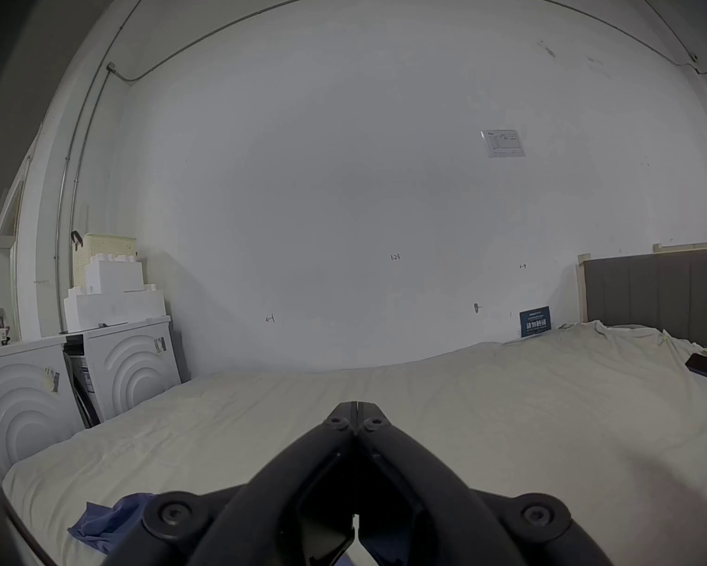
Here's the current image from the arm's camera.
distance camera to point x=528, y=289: 109 centimetres
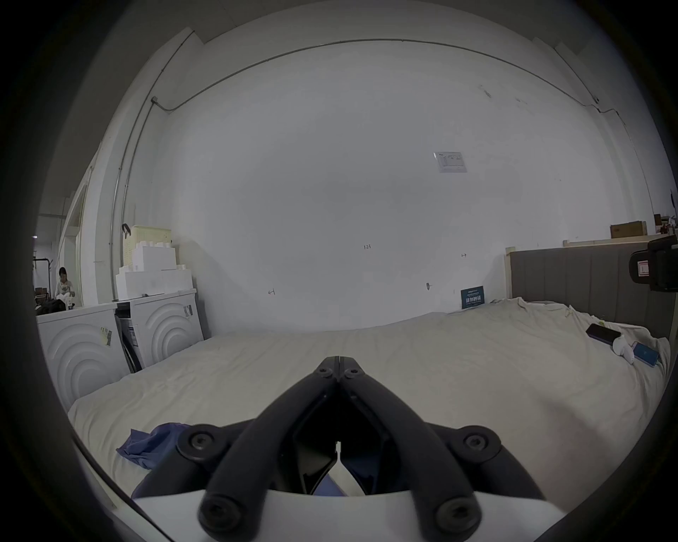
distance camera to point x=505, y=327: 64 centimetres
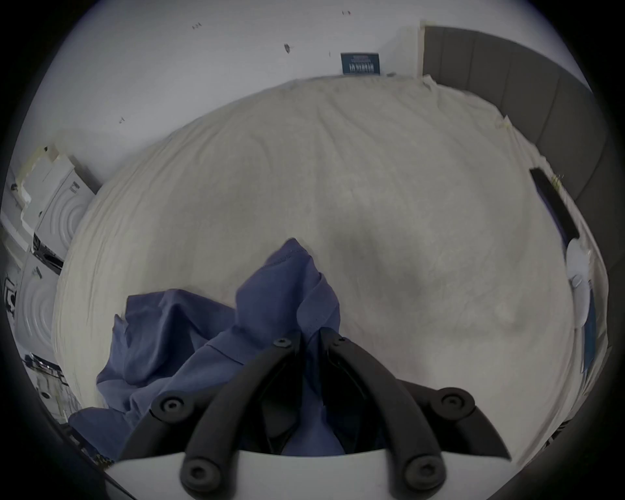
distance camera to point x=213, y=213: 21 centimetres
